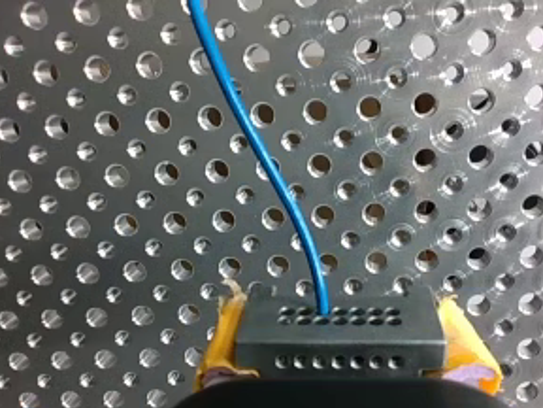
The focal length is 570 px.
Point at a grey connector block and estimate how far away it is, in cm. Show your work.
Pixel: (379, 337)
Endpoints: (238, 332), (442, 332)
Apparent size = 442 - 238 = 204 px
Physical size ~ 4.4 cm
Distance from the camera = focal length * physical size / apparent size = 570 * 4.4 / 204 = 12.3 cm
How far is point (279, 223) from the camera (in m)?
0.23
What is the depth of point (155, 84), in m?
0.21
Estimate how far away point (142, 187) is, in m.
0.23
